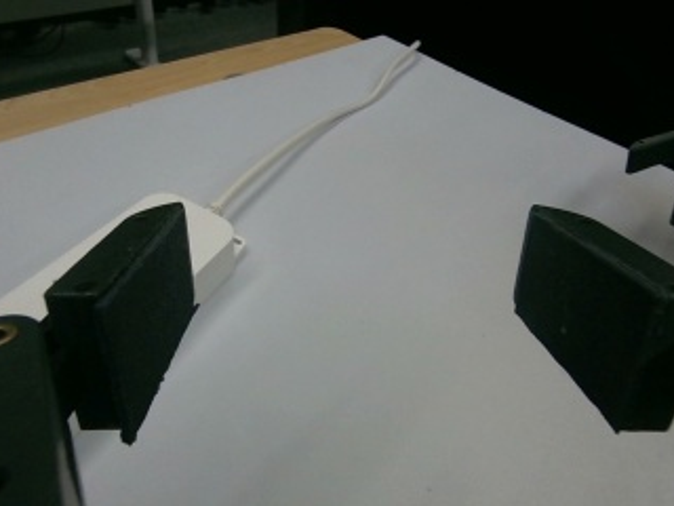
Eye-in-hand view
### For this image, is the camera closer to the point at (x=205, y=359) or not, when compared with the point at (x=323, y=266)? Answer yes or no.
yes

### For this image, is the camera closer to the point at (x=546, y=256) or not, when compared with the point at (x=605, y=207)? Answer yes or no.
yes

### For this image, is the camera closer to the point at (x=173, y=454) or not, when compared with the point at (x=670, y=289)? Answer yes or no.
no

### Work out how far the point at (x=439, y=165) is from the camera's viewpoint. (Unit: cm)
44.0 cm

### Between the point at (x=439, y=165) and the point at (x=173, y=454), what's the distance, in cm?
33.7 cm

